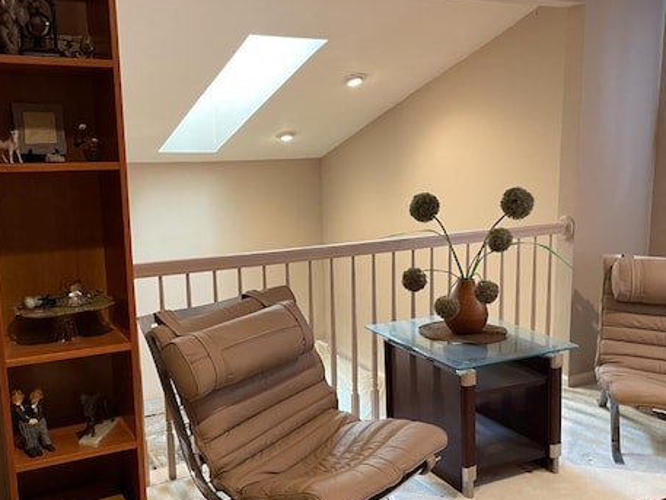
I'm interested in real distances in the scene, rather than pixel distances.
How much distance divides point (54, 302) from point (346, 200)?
400 centimetres

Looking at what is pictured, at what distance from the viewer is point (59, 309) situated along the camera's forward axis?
7.39 feet

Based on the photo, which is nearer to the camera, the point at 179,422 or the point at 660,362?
the point at 179,422

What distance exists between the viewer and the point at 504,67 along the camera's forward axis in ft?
14.4

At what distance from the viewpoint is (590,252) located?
385cm

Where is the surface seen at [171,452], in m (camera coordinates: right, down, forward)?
(-0.69, 0.86, 2.90)

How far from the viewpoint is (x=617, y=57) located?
12.3ft

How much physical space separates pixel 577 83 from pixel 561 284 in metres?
1.10

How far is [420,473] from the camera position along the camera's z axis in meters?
2.33

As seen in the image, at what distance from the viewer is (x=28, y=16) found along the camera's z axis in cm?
218

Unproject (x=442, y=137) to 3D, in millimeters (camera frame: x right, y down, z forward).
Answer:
(790, -811, 4991)

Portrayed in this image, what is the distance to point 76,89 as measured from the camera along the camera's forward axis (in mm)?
2464

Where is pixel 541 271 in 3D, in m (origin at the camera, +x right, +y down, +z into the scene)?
(1.25, 0.13, 4.14)

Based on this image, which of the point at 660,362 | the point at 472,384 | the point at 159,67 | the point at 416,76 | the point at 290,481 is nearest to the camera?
the point at 290,481

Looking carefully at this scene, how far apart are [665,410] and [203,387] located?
6.21 ft

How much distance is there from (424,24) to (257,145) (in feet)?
6.27

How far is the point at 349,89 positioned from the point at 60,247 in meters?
2.85

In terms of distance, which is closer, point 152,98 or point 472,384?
point 472,384

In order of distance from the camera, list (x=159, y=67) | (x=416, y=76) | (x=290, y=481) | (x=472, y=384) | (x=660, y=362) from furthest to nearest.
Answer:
(x=416, y=76)
(x=159, y=67)
(x=660, y=362)
(x=472, y=384)
(x=290, y=481)

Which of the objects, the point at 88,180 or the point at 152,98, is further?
the point at 152,98

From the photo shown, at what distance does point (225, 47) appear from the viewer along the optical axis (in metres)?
3.86

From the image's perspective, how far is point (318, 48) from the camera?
13.6 ft

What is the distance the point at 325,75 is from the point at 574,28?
1.57 meters
